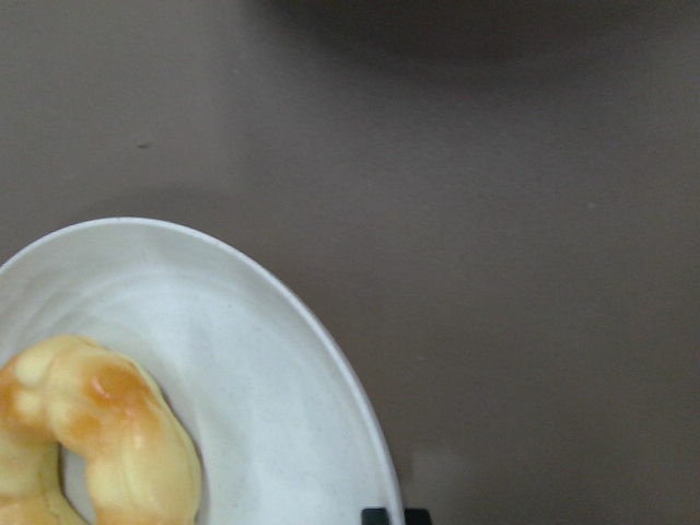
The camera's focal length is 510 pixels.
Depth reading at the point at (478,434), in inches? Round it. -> 7
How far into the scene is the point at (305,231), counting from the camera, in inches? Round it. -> 7
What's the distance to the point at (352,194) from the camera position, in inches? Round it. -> 7
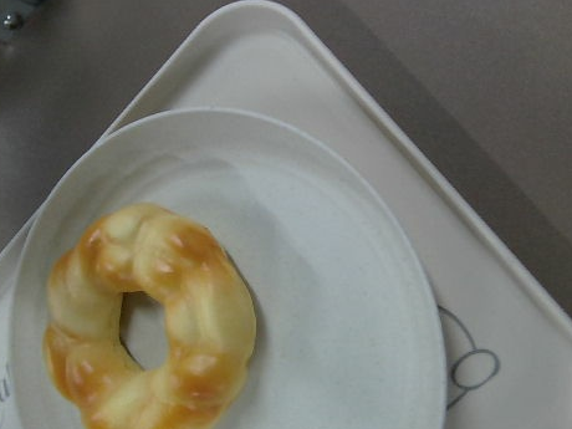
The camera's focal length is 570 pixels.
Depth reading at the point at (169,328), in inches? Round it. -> 9
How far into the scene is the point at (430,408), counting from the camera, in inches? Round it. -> 8
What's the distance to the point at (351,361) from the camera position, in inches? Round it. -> 9
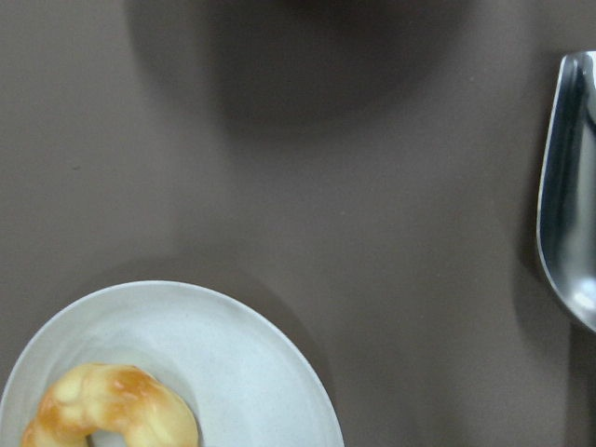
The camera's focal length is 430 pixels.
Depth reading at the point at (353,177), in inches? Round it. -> 9
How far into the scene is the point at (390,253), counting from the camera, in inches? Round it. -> 9
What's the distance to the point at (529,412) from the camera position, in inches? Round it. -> 9
